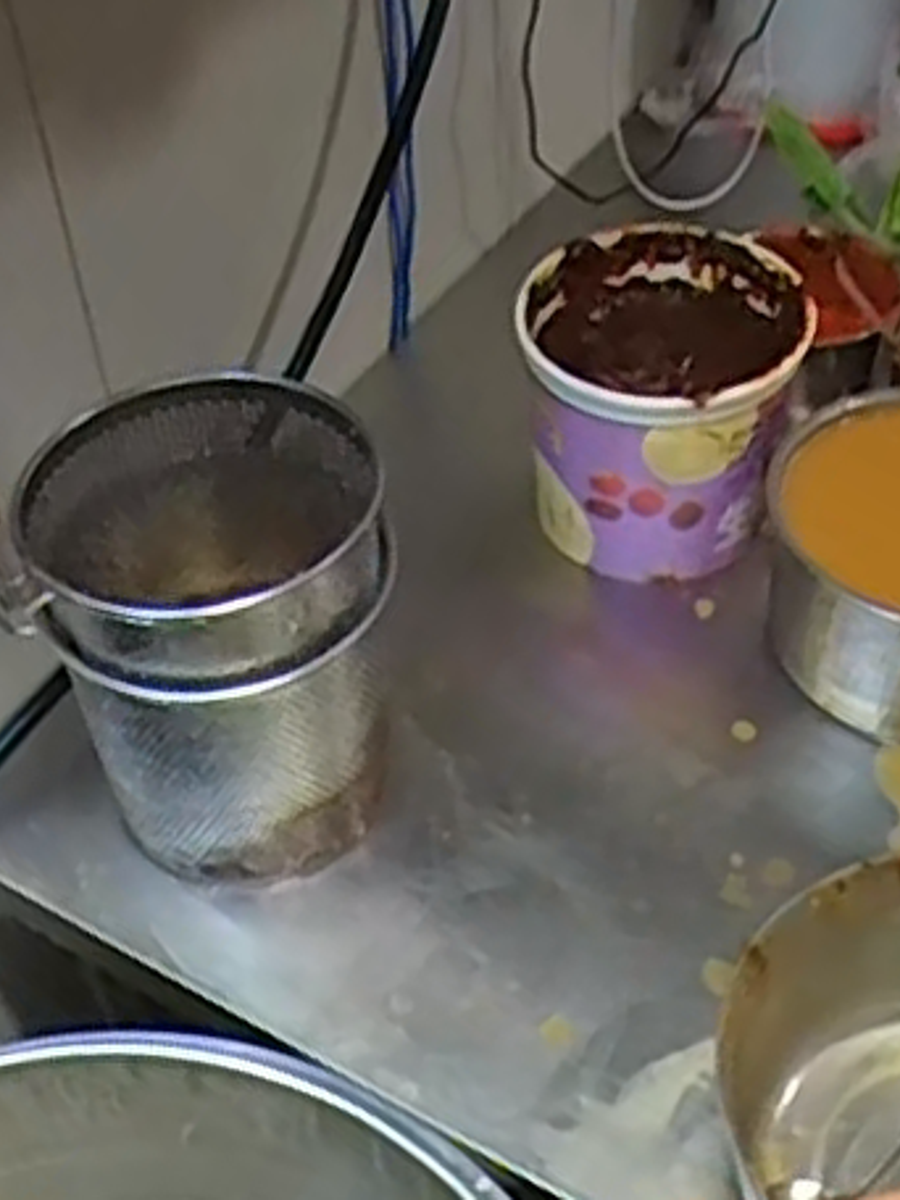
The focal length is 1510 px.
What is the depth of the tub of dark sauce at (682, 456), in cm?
84.8
